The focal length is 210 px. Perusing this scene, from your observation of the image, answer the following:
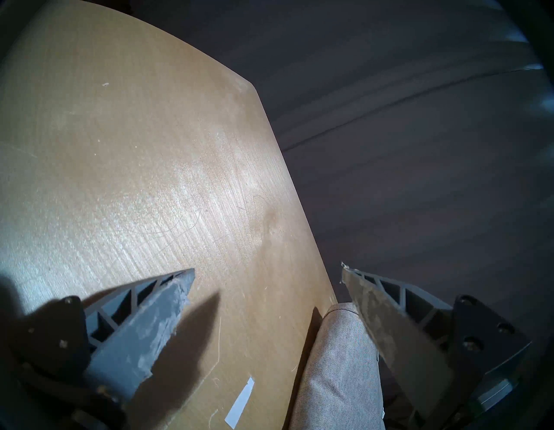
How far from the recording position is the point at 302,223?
42.7 cm

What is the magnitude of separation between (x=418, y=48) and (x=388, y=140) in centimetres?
41.0

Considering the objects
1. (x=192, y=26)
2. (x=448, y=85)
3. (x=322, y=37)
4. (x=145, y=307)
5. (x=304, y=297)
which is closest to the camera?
(x=145, y=307)

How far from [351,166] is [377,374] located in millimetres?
777

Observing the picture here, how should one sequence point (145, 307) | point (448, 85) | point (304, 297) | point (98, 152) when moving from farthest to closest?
point (448, 85)
point (304, 297)
point (98, 152)
point (145, 307)

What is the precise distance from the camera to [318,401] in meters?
0.20

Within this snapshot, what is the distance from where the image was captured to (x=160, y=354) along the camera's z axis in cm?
11.1

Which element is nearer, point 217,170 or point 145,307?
point 145,307

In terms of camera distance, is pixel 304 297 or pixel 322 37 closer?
pixel 304 297

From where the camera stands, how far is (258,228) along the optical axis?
0.26 meters

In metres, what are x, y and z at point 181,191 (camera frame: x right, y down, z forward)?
(-0.073, -0.018, 0.167)

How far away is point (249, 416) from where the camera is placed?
0.485ft

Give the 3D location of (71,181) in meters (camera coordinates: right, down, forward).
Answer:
(-0.107, -0.017, 0.095)

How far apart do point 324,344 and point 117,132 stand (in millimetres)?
315

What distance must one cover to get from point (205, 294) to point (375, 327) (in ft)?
0.40

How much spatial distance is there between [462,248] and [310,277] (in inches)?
34.81

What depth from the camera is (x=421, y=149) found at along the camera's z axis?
785 mm

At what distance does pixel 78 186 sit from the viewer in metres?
0.10

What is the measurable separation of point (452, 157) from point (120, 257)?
1068mm

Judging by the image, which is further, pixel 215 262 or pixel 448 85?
pixel 448 85

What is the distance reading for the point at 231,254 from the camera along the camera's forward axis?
0.20 metres

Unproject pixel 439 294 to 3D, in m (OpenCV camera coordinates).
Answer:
(0.790, 0.384, 0.880)

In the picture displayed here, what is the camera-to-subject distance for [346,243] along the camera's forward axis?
0.98 metres
